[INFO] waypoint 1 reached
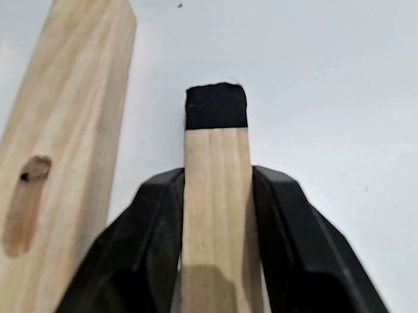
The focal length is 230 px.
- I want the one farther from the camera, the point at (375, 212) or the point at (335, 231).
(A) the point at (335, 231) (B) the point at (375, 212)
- (B) the point at (375, 212)
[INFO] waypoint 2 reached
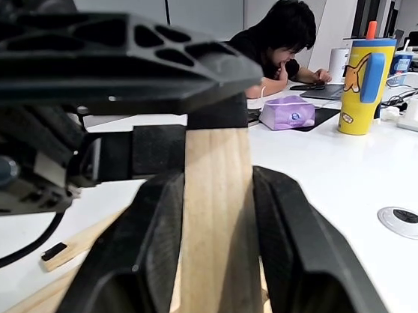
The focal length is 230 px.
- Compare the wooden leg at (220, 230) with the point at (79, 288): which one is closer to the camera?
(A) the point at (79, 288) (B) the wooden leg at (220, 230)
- (A) the point at (79, 288)
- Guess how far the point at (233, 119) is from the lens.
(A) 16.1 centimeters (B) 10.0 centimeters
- (B) 10.0 centimeters
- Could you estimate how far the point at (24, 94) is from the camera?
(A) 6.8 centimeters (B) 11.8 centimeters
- (A) 6.8 centimeters
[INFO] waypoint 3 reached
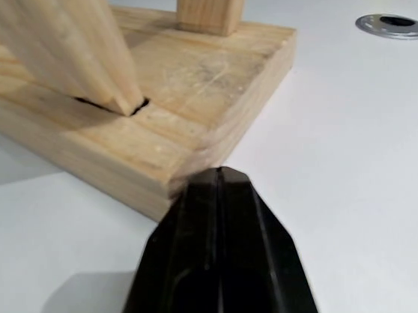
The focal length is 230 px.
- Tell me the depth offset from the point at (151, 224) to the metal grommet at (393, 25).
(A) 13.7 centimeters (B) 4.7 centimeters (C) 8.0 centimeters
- (A) 13.7 centimeters
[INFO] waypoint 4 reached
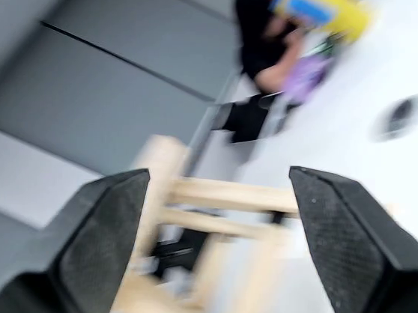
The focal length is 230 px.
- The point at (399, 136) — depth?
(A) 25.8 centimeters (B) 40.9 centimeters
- (A) 25.8 centimeters
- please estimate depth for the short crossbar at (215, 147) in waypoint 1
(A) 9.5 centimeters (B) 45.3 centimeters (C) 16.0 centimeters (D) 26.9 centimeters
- (A) 9.5 centimeters
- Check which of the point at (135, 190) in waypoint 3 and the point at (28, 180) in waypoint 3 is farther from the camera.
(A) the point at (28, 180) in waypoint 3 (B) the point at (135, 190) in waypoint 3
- (A) the point at (28, 180) in waypoint 3
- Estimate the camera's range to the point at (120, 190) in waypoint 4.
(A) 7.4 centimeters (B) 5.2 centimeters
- (A) 7.4 centimeters
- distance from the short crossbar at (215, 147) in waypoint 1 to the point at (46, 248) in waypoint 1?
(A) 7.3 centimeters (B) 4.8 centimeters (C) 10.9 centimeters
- (A) 7.3 centimeters
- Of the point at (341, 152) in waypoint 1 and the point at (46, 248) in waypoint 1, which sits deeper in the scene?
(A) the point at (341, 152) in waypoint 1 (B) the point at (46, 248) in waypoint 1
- (A) the point at (341, 152) in waypoint 1
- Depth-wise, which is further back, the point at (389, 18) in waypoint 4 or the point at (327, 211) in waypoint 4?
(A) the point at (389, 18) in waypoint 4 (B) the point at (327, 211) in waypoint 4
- (A) the point at (389, 18) in waypoint 4
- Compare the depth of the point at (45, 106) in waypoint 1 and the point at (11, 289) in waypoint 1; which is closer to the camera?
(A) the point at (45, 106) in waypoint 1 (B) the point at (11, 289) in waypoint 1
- (B) the point at (11, 289) in waypoint 1
